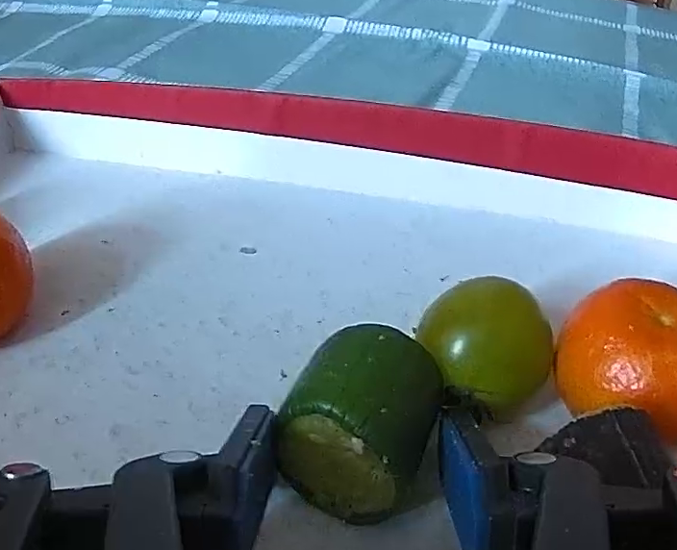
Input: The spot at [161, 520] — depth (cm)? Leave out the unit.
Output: 7.9
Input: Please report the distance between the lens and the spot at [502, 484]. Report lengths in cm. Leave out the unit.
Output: 9.6
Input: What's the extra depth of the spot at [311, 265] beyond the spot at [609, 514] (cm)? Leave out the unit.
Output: 14.6
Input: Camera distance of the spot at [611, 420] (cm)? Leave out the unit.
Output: 13.4
